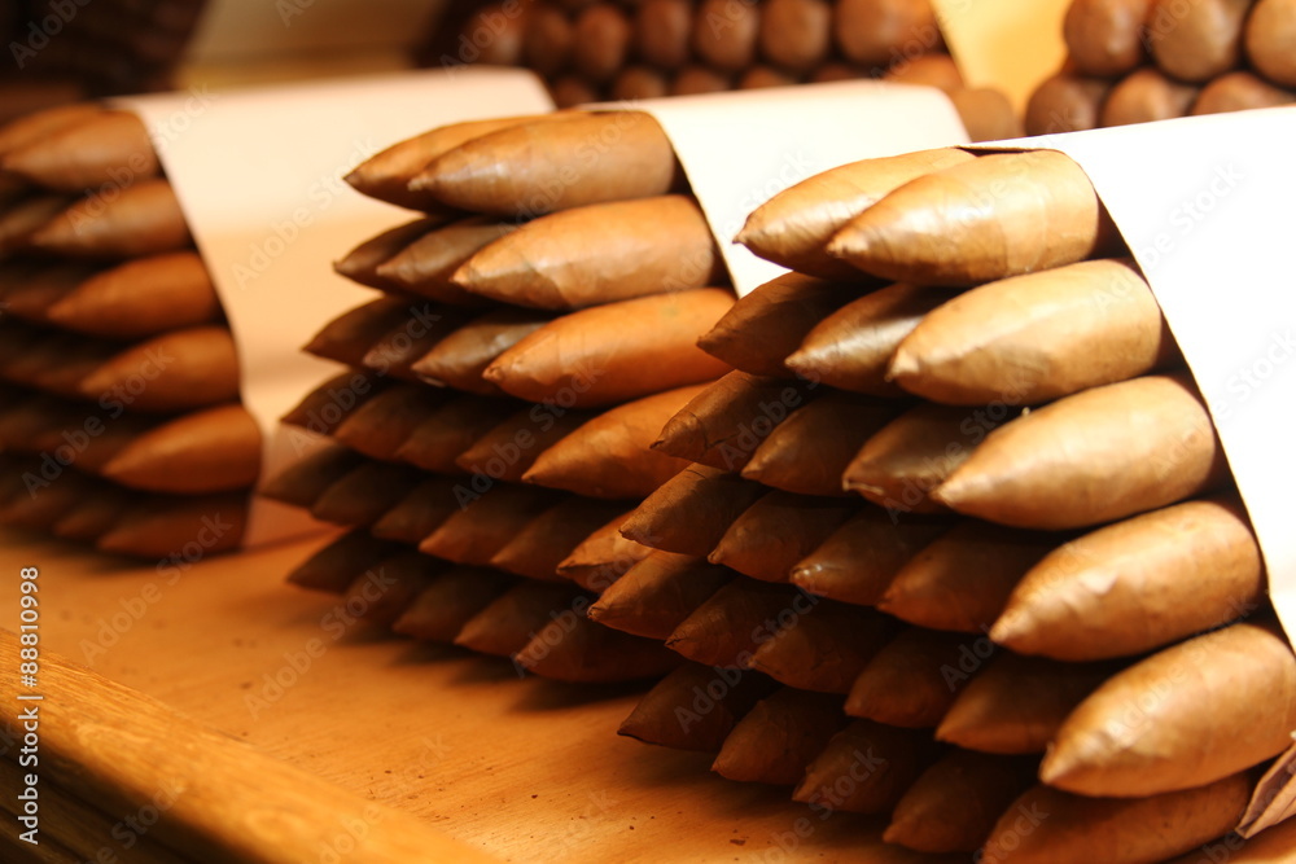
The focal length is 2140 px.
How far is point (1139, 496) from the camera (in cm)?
34.9
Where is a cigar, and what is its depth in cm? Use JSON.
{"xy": [1095, 461], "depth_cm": 34.2}
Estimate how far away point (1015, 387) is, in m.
0.34
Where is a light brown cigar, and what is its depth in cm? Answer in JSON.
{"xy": [984, 231], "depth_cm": 35.4}
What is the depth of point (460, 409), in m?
0.48
